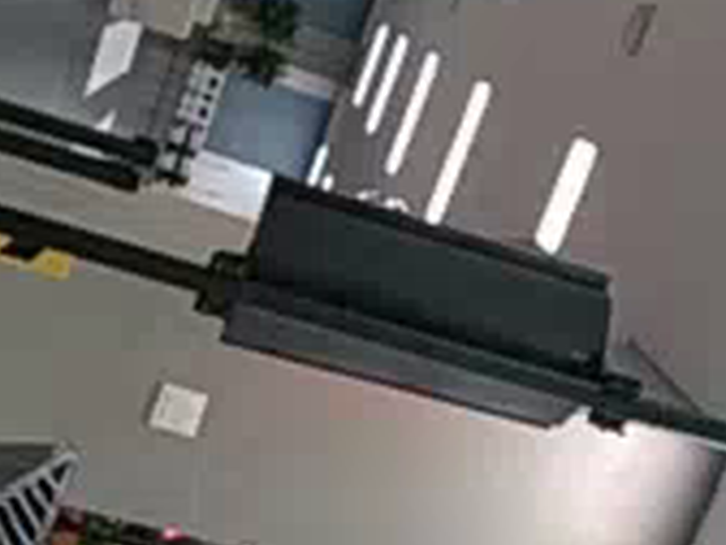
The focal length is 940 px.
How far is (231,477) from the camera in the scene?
99.64 inches

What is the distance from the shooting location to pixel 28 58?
14.740 feet

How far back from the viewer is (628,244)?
368.5 cm

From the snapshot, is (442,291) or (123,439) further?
(123,439)

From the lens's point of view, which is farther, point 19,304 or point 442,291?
point 19,304

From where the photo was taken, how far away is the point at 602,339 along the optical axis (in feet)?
5.940

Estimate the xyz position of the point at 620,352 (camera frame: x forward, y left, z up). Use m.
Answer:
(3.357, -0.926, -0.282)

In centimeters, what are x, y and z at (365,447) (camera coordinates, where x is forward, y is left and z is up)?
(254.7, -1.1, -45.7)

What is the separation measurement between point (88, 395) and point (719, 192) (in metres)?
2.115

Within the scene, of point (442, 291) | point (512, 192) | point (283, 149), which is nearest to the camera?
point (442, 291)

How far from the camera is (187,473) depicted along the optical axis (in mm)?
2514

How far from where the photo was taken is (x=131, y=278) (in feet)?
7.693

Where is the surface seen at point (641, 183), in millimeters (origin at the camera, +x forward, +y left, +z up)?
(3707, -1128, 360)

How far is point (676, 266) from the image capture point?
10.796ft

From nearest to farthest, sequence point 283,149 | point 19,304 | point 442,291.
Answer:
point 442,291 → point 19,304 → point 283,149

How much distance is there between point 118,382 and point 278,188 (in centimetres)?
93.2

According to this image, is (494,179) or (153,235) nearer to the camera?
(153,235)

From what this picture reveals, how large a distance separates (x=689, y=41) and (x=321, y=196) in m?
2.477

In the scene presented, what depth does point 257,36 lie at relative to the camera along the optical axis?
11.256 m

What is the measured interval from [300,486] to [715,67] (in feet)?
7.053

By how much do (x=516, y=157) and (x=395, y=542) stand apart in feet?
10.344

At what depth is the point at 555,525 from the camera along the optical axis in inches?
105.77

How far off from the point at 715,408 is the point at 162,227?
1.722 m
